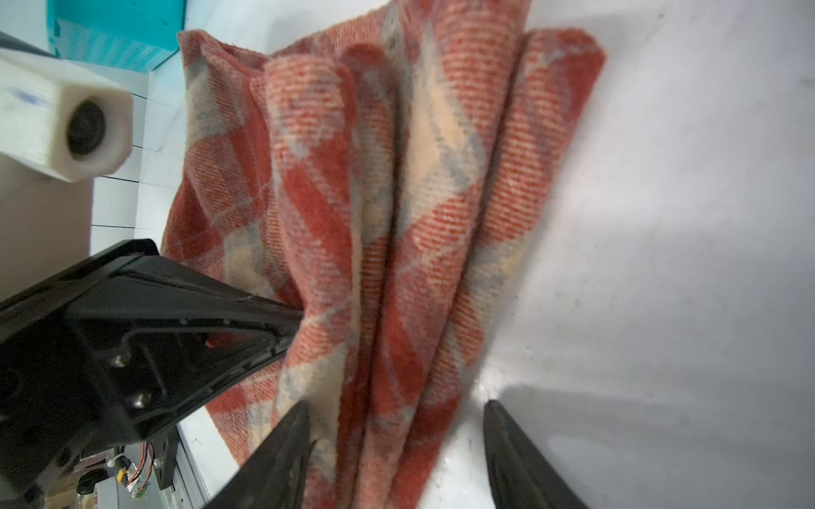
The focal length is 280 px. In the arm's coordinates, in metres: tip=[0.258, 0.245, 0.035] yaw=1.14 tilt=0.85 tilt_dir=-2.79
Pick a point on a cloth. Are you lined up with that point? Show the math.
Cloth: at (377, 145)
Where the gripper would land if lowered straight down: (392, 413)
Offset right in the image ~ 0.006 m, after correcting for the viewing angle (in raw pixels, the point is left of the landing spot)
Offset up in the image ~ 0.080 m
Image right, in the arm's axes = (cos(yaw), sin(yaw)) = (cos(1.14), sin(1.14)) = (0.418, 0.909)
Image up, in the arm's axes = (-sin(yaw), cos(yaw)) = (-0.909, 0.418)
Move = offset right * image right + offset up * image up = 0.006 * (0.418, 0.909) + 0.080 * (-0.909, 0.418) = (-0.070, 0.039) m
Goal = tip + move = (0.258, 0.245) + (-0.070, 0.039) = (0.188, 0.284) m
Distance to move = sqrt((-0.070)**2 + 0.039**2) = 0.080 m
Lined up (within 0.02 m)? 0.080 >= 0.02, so no
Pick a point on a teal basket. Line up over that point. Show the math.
Teal basket: at (120, 34)
Where the gripper would land if lowered straight down: (392, 413)
Offset right in the image ~ -0.336 m
Offset up in the image ~ 0.286 m
Image right, in the arm's axes = (cos(yaw), sin(yaw)) = (cos(1.14), sin(1.14)) = (0.418, 0.909)
Image up, in the arm's axes = (-sin(yaw), cos(yaw)) = (-0.909, 0.418)
Move = offset right * image right + offset up * image up = -0.336 * (0.418, 0.909) + 0.286 * (-0.909, 0.418) = (-0.400, -0.186) m
Goal = tip + move = (0.258, 0.245) + (-0.400, -0.186) = (-0.142, 0.059) m
Distance to move = sqrt((-0.400)**2 + (-0.186)**2) = 0.441 m
Lined up already (within 0.02 m)? 0.441 >= 0.02, so no
